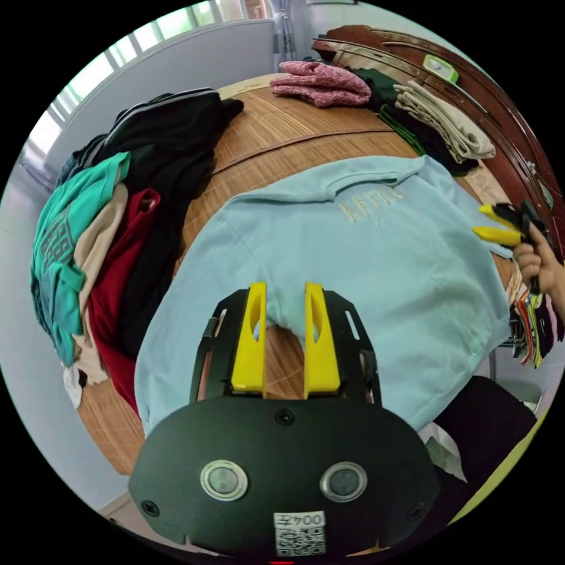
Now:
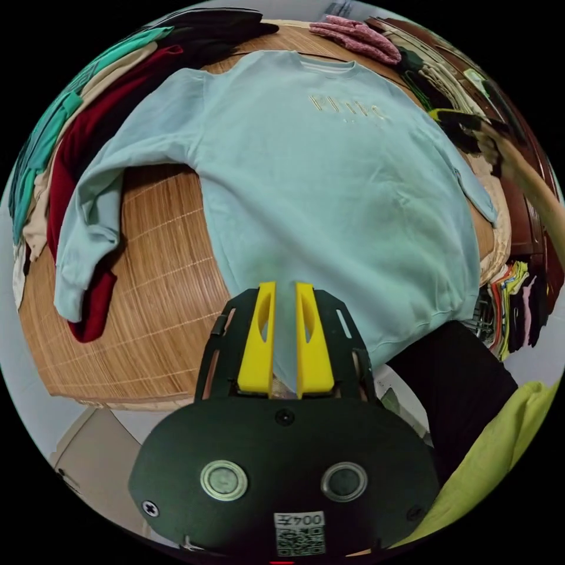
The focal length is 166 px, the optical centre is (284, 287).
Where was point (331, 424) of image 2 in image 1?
on the gripper
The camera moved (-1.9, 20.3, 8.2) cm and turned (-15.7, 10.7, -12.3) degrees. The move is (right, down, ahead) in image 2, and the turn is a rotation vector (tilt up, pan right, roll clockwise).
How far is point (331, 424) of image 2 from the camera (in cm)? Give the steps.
Same point in image 1: it moves with the camera, so can't triangulate
Depth by eye ≈ 4.3 cm
